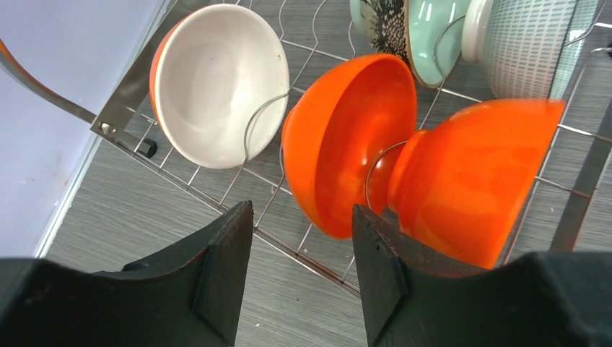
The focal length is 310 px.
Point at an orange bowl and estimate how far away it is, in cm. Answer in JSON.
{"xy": [351, 117], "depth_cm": 19.9}
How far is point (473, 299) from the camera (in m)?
0.047
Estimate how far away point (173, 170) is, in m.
0.339
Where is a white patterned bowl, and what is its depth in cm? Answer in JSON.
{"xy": [517, 30], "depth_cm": 16.4}
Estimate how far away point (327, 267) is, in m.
0.260
